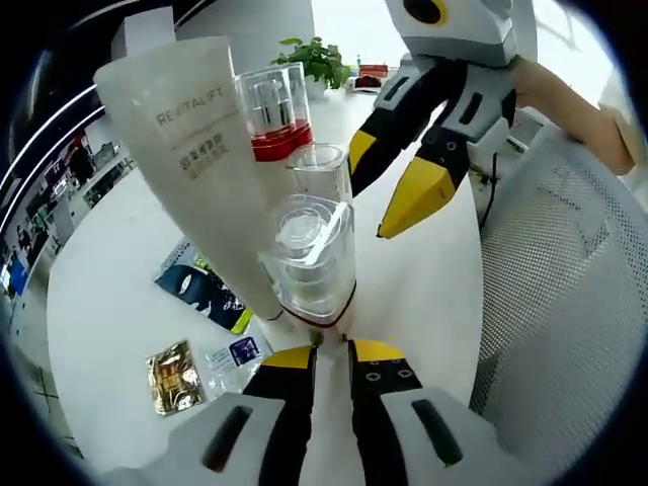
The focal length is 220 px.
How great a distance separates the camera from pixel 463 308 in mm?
154

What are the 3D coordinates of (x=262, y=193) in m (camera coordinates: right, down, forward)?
(-0.032, -0.023, 0.098)

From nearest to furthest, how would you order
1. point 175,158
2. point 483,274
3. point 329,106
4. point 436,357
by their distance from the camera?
point 175,158
point 436,357
point 483,274
point 329,106

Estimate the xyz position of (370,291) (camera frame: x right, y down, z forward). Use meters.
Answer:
(0.035, 0.042, 0.177)

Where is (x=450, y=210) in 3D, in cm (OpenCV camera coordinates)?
(15.4, -4.1, 23.9)

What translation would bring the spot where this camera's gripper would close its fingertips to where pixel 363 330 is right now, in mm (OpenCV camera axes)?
(30, 18, 30)

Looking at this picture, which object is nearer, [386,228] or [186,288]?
[386,228]

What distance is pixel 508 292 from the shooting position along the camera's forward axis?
0.486ft

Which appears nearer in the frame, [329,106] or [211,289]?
[211,289]

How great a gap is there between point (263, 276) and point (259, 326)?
76mm

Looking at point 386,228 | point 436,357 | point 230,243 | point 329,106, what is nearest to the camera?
point 230,243

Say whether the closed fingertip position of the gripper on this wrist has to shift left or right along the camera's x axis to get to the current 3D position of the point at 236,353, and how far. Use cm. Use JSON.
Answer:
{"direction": "left", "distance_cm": 7.1}

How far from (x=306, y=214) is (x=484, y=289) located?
0.207 meters

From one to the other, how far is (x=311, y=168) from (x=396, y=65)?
2420mm

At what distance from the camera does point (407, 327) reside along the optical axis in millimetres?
151

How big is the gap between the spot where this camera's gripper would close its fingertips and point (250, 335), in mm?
74

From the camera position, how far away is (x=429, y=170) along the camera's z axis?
0.299 ft

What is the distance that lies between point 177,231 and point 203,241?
253 millimetres

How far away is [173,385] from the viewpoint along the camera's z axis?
11.8 cm

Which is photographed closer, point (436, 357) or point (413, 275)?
point (436, 357)

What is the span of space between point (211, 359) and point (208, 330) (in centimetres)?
2.9

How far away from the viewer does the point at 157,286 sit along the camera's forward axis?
0.193 meters

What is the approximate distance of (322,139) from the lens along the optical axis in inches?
16.67

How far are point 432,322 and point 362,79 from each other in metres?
1.477

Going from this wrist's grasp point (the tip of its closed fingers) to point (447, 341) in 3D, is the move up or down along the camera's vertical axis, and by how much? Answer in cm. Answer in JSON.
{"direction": "down", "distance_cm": 2.8}

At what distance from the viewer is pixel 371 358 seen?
77 millimetres

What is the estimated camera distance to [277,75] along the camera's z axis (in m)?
0.078
